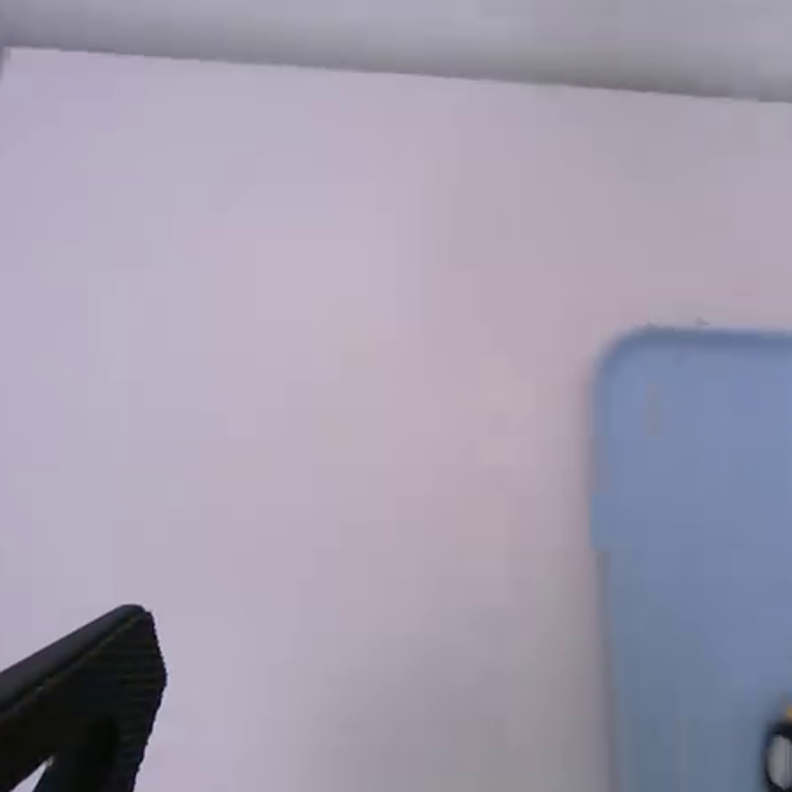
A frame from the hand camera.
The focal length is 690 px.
For alignment with the black wheel at column 784, row 747, what lateral step should the arm take? Round it. Reply in plain English.
Something like 12 centimeters to the right.
The black wheel at column 784, row 747: how far in front of the fingers, along the direction the hand points? Round it. Reply in plain English.
It's 11 centimeters.
Where is the black wheel at column 784, row 747 vertically relative to where my hand is pointing, in the wrist camera image? Round it. Reply in plain English.
Roughly 17 centimeters down.
